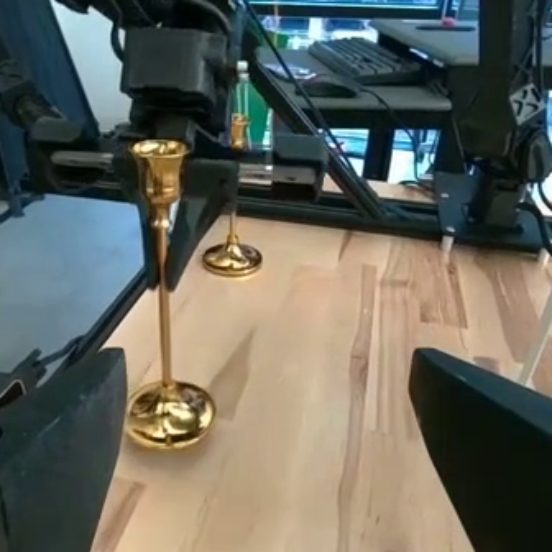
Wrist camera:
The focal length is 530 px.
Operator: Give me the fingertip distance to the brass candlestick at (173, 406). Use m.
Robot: 0.286 m.
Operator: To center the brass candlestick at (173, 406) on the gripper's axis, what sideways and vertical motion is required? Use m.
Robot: Left 0.050 m, down 0.165 m.
